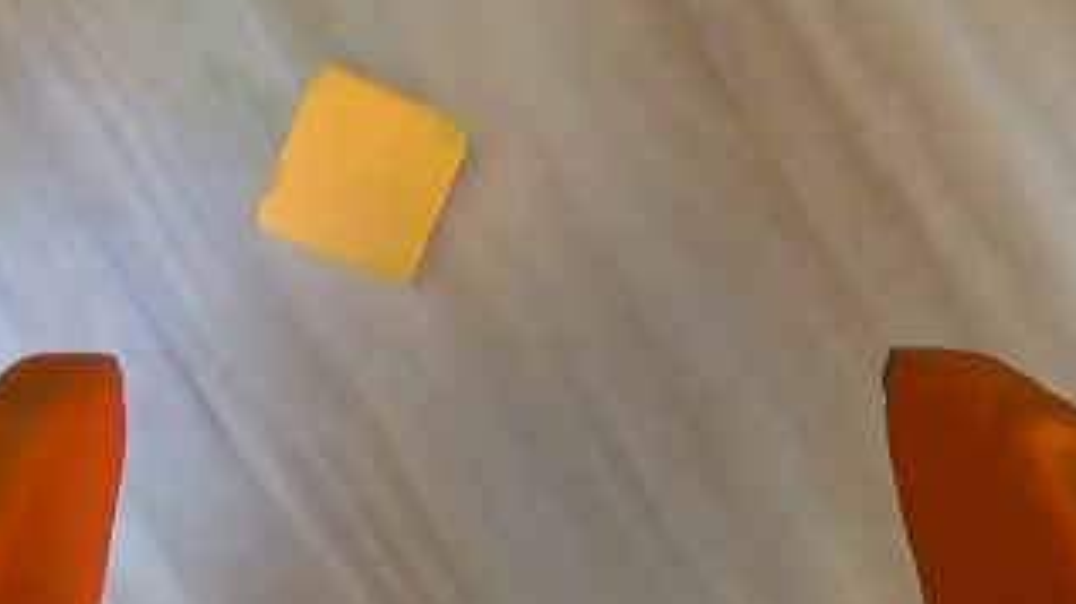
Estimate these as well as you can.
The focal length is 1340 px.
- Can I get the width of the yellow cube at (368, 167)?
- Approximately 4.0 centimetres
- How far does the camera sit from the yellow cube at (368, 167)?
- Approximately 32.8 centimetres
